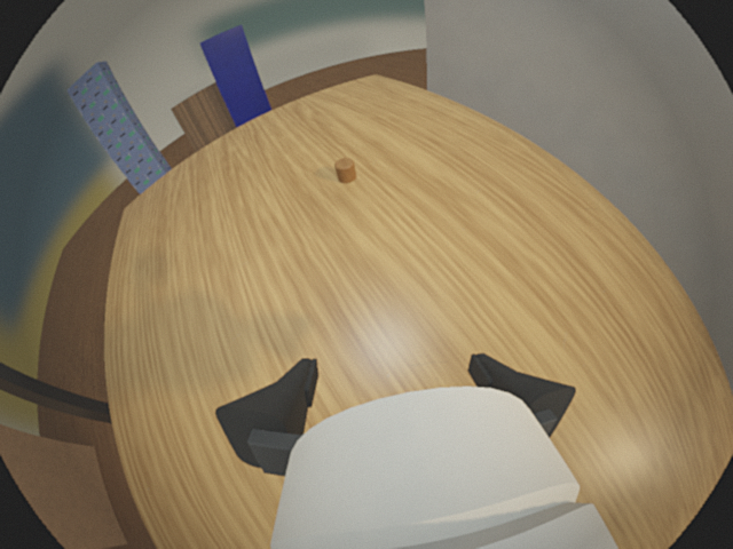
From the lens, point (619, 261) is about 19.8 cm away.
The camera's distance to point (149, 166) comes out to 108.3 cm.
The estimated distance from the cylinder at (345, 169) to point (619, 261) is 35.6 cm.
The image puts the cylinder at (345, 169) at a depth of 28.0 cm.
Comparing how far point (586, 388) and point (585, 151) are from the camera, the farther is point (585, 151).
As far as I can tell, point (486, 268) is 21.9 cm from the camera.
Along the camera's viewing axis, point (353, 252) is 24.6 cm out.
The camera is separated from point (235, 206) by 31.2 cm.
